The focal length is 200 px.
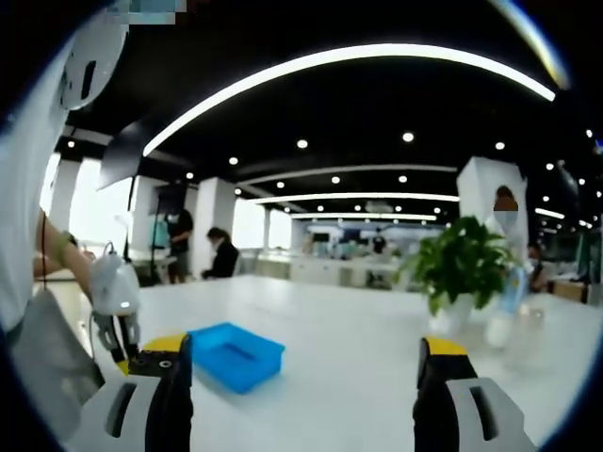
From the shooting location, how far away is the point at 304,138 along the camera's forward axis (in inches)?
110.32

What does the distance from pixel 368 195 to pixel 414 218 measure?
4.430 feet

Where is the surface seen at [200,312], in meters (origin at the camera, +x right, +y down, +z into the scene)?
(-0.337, 0.233, 0.556)

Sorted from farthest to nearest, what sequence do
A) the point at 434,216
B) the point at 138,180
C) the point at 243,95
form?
the point at 434,216 → the point at 138,180 → the point at 243,95

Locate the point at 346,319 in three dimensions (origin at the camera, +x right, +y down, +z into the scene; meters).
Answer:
(0.140, 0.263, 0.616)

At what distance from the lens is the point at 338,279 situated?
267.7 centimetres

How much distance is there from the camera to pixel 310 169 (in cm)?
380.5

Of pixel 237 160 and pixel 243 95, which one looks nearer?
pixel 243 95

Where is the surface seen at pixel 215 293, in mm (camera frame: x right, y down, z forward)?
(-399, 237, 814)

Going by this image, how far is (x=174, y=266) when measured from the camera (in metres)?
2.234

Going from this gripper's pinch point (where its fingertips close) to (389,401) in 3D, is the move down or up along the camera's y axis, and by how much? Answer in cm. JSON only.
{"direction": "down", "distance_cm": 19.1}

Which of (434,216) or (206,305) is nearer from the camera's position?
(206,305)

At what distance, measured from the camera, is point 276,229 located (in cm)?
503.8

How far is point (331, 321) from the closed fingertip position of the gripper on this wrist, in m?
0.524

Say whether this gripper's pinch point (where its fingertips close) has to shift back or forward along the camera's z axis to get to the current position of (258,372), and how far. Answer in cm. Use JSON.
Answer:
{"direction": "forward", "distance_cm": 13.3}

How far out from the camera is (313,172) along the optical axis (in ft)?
12.711

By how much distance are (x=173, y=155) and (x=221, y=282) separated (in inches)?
130.71

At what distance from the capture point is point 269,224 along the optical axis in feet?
16.601

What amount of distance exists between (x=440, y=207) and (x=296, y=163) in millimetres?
3817

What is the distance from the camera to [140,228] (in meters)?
3.018

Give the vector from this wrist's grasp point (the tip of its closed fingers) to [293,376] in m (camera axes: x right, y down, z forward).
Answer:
(-0.023, 0.184, 0.175)

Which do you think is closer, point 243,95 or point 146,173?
point 243,95

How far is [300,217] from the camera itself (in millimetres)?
5264

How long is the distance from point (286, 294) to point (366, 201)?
4461 millimetres

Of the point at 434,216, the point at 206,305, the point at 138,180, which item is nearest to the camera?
the point at 206,305

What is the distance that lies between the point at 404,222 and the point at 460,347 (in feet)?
17.231

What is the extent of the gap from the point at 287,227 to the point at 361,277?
2.237 metres
